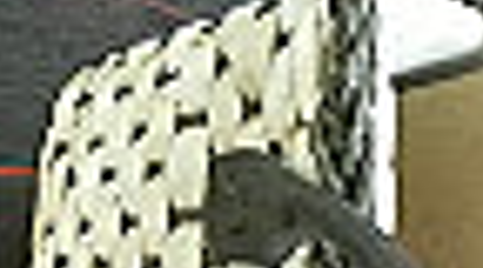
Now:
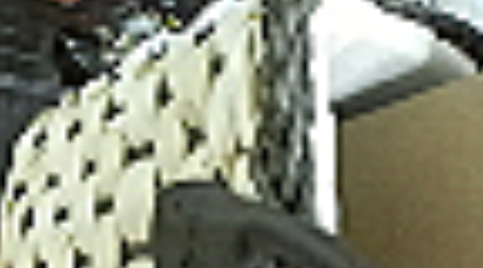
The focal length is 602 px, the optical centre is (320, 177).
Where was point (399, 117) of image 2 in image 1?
[449, 96]
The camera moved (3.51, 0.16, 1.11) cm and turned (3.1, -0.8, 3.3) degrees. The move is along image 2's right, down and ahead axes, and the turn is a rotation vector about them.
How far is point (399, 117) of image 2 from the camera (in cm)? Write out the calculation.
In image 1: (449, 96)
Lens distortion: small
With the camera's turn undone = (449, 96) rotated by (-3.1, 0.8, -3.3) degrees = (453, 121)
Shift in x = 453 - 399 = 54 px
Pixels from centre = 453 - 320 = 133 px
Depth = (focal length * move right - pixels from centre * move ahead) / shift = (602 * 3.51 - 133 * 1.11) / 54 = (2113.02 - 147.63) / 54 = 1965.39 / 54 = 36.4 cm
